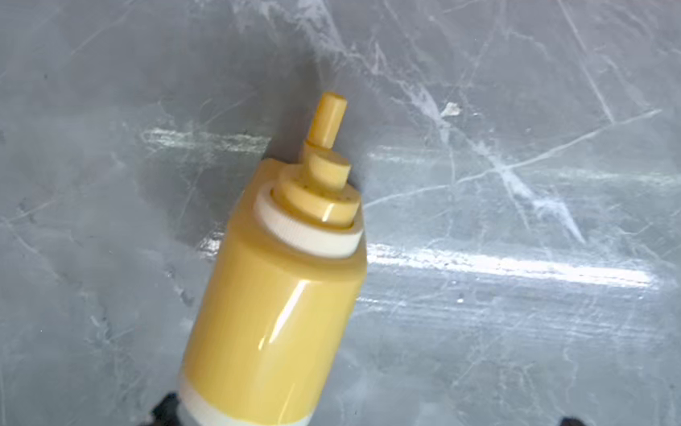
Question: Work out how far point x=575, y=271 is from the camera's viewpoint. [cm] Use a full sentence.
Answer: Looking through the camera, point x=575, y=271 is about 24.7 cm away.

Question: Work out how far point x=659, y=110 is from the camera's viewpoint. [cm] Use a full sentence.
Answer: Looking through the camera, point x=659, y=110 is about 22.1 cm away.

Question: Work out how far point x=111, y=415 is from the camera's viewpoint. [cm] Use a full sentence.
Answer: Looking through the camera, point x=111, y=415 is about 27.7 cm away.

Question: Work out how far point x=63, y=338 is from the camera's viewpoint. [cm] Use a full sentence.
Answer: Looking through the camera, point x=63, y=338 is about 26.3 cm away.

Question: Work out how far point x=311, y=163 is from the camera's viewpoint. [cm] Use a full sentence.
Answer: Looking through the camera, point x=311, y=163 is about 16.4 cm away.

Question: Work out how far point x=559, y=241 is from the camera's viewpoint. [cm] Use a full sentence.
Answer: Looking through the camera, point x=559, y=241 is about 24.2 cm away.

